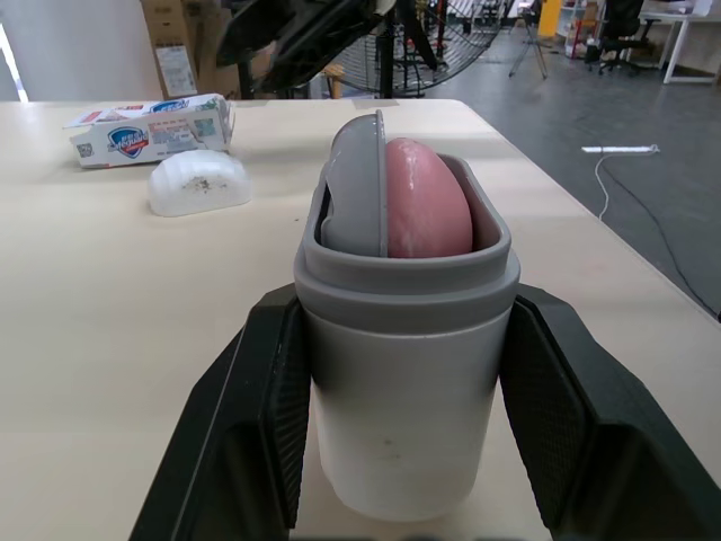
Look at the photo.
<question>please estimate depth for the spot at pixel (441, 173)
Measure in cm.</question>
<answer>8.8 centimetres</answer>
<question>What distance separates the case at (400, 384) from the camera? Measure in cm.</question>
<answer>7.7 centimetres</answer>
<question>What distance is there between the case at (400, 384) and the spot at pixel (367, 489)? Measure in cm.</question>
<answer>3.1 centimetres</answer>
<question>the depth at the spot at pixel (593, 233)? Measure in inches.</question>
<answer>9.7 inches</answer>
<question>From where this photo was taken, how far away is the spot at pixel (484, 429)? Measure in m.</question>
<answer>0.095 metres</answer>
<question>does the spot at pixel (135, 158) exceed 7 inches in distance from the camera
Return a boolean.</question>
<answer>True</answer>
